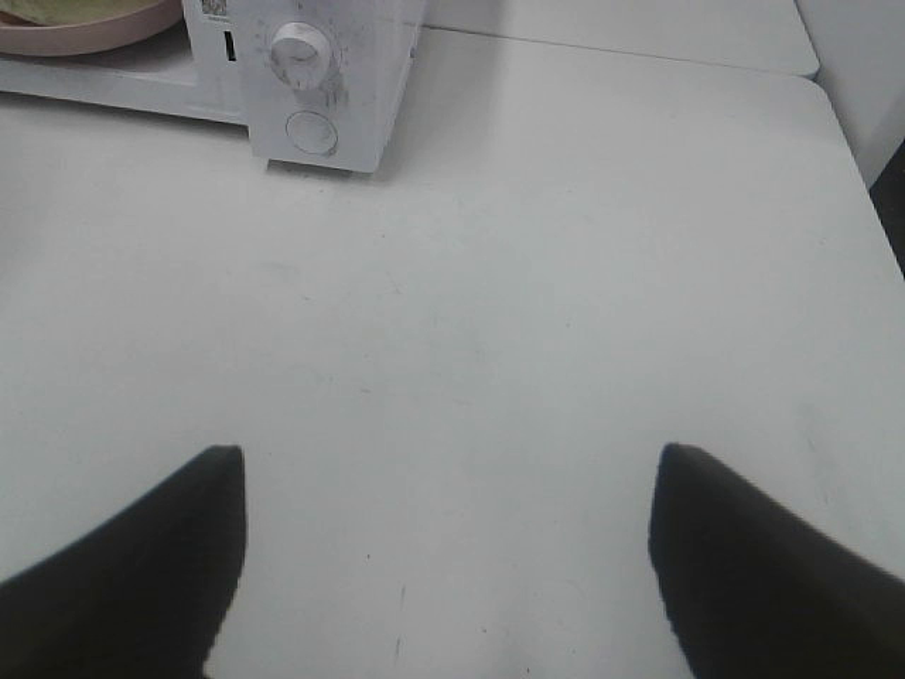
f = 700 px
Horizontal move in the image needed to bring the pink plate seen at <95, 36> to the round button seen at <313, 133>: right.
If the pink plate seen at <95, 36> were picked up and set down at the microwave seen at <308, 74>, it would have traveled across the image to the right.
